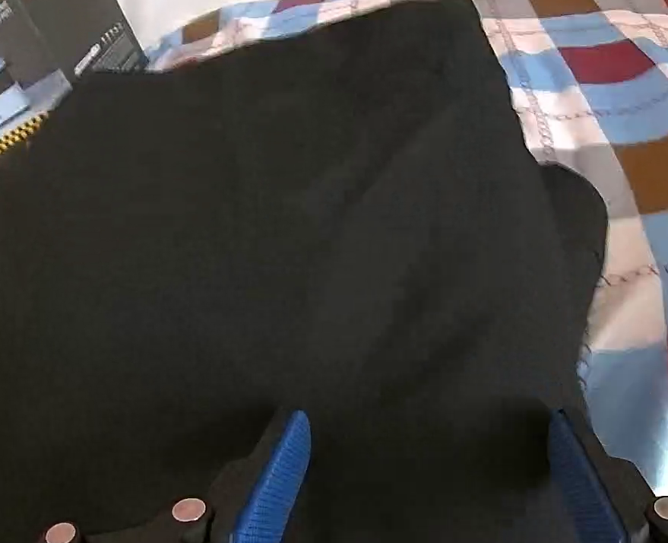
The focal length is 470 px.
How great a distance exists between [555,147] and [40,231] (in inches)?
11.52

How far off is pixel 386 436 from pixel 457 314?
0.040 metres

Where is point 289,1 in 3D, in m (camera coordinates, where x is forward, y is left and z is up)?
(0.572, 0.078, 0.371)

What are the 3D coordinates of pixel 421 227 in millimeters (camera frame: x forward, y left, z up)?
(149, -28, 14)

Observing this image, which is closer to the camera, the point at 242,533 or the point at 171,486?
the point at 242,533

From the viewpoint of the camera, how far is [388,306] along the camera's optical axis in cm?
13.9

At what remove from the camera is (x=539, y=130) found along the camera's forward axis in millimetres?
279

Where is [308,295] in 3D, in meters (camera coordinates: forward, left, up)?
(0.147, 0.008, -0.007)

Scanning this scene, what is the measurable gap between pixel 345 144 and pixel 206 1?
0.601 m

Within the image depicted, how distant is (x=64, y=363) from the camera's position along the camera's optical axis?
0.506 ft

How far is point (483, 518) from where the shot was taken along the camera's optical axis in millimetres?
105

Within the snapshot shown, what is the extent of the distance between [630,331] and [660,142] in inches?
5.92

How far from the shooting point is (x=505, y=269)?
136 millimetres

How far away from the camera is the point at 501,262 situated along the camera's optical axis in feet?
0.449

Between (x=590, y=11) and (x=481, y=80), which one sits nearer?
(x=481, y=80)

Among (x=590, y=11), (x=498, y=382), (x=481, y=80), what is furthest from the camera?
(x=590, y=11)

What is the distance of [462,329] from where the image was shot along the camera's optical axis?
0.419 feet

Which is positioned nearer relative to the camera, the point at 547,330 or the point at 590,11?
the point at 547,330

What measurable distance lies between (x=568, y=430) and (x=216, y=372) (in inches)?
4.04

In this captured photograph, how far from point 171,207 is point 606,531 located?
0.177 m

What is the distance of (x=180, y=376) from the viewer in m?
0.143

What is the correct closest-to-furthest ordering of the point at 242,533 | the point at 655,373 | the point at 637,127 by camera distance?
the point at 242,533 < the point at 655,373 < the point at 637,127

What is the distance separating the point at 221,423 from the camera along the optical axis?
0.439 ft
